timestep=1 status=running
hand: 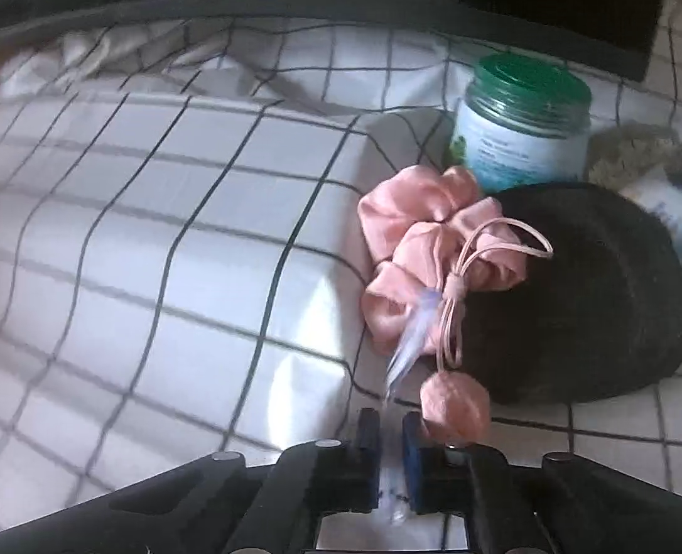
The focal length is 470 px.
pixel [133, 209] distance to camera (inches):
8.1
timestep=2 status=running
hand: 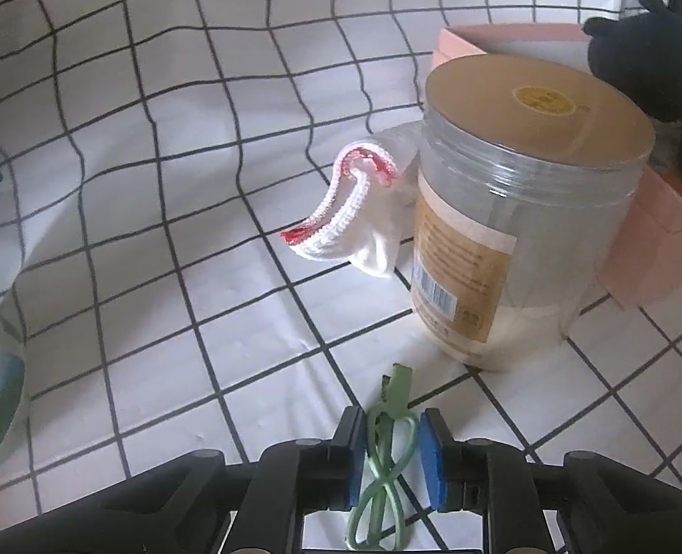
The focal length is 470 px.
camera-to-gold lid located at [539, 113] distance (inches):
4.7
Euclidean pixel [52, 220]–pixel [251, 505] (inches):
8.7
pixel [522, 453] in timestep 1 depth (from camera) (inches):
6.0
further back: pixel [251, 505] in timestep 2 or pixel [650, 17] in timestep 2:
pixel [650, 17] in timestep 2
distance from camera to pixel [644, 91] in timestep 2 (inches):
8.3
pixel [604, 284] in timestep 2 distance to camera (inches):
7.7
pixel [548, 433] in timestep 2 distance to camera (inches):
5.9
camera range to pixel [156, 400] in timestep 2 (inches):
6.8
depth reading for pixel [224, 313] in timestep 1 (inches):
7.2
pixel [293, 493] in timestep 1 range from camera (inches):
3.0
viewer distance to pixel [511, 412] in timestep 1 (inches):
6.6
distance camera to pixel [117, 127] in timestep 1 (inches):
9.5
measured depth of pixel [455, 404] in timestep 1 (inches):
5.6
